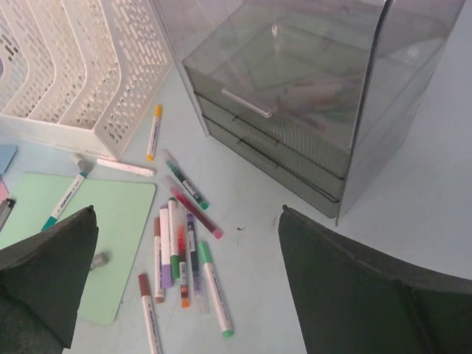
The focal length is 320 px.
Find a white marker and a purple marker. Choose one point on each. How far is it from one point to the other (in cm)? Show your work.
White marker: at (132, 169), depth ~ 54.5 cm
Purple marker: at (165, 241), depth ~ 45.5 cm
Gap in the image plane ~ 12.3 cm
Depth gap = 54.5 - 45.5 = 9.0 cm
Total distance = sqrt(gap in the image plane**2 + depth gap**2) = sqrt(12.3**2 + 9.0**2) = 15.2 cm
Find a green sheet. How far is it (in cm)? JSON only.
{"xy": [122, 199], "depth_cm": 52.7}
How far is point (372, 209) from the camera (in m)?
0.403
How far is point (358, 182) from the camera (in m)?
0.351
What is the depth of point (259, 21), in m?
0.447
